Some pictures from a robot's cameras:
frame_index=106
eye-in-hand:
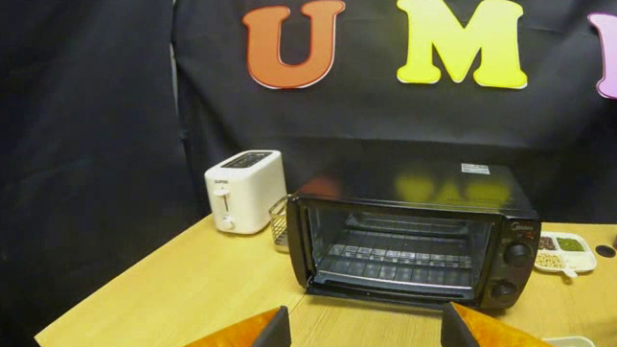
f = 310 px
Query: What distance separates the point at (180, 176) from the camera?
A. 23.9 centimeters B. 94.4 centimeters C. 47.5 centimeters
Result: B.
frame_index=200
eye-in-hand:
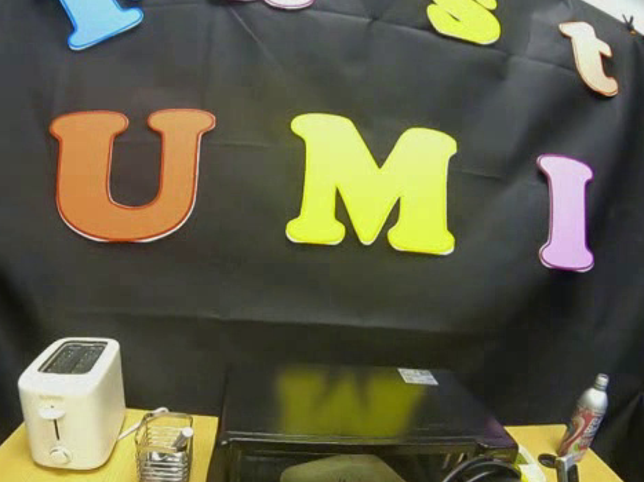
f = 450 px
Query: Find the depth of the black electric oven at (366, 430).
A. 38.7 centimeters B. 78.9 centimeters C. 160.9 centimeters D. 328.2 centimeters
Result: A.
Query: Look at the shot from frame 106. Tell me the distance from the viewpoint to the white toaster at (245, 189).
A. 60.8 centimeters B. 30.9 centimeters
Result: A.
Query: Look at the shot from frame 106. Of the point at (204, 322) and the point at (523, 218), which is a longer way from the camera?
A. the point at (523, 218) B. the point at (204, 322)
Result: B.
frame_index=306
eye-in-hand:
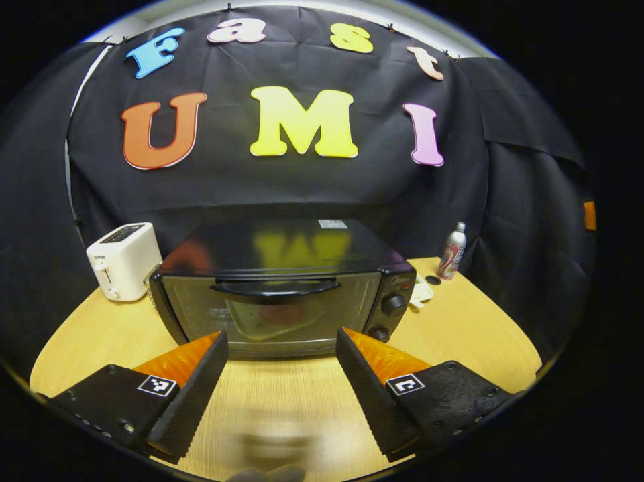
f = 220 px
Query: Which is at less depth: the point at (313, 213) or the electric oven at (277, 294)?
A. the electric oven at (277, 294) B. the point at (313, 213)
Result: A.
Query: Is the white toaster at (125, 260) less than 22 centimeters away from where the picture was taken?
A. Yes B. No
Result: B.
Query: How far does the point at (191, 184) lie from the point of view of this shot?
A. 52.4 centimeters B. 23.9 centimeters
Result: A.
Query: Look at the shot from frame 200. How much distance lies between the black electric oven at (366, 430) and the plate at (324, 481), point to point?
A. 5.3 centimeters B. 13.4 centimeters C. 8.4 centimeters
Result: B.
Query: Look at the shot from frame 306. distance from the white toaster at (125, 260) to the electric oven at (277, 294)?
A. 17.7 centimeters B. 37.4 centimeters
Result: B.
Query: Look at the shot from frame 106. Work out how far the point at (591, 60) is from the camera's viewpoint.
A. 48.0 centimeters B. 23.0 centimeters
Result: A.
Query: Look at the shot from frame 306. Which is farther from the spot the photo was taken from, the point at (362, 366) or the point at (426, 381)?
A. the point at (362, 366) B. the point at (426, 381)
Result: A.
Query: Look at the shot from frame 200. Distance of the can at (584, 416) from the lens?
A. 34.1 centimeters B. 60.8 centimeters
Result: B.
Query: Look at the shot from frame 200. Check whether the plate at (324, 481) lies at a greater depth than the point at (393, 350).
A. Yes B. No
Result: B.
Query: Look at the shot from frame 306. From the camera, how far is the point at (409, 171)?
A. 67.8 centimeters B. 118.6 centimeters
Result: A.
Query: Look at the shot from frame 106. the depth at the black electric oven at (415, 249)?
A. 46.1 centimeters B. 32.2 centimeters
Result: A.
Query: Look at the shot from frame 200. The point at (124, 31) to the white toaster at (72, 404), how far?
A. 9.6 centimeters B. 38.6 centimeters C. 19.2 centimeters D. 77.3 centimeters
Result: D.
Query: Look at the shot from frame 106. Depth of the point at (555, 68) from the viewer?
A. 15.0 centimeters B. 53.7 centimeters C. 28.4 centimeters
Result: B.
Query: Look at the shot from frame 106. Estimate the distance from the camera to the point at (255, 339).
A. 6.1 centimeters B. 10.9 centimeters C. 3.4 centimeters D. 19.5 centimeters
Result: B.
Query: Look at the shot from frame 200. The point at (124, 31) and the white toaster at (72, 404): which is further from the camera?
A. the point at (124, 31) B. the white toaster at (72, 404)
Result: A.
